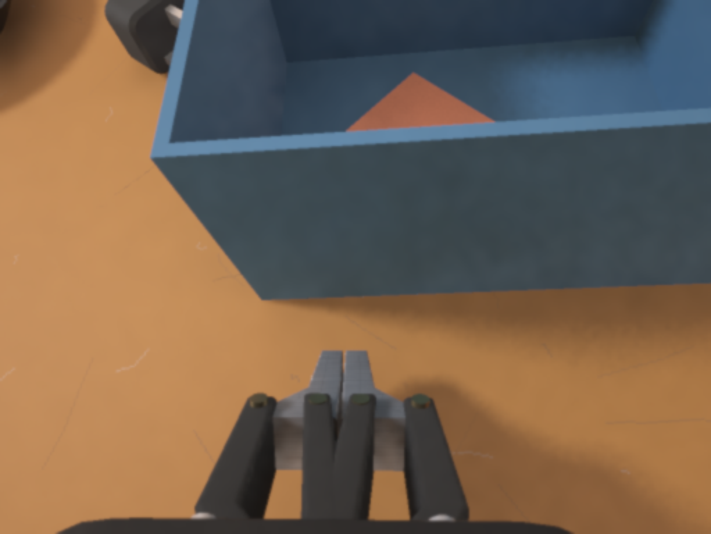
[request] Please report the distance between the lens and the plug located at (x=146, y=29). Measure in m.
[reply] 0.216 m
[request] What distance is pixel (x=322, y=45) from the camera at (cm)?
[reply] 22.2 cm
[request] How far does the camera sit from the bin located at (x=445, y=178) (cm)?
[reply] 10.7 cm
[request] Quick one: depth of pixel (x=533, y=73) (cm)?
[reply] 21.4 cm
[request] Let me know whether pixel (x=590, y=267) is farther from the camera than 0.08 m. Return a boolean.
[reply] true
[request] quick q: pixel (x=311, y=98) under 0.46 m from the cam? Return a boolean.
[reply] true
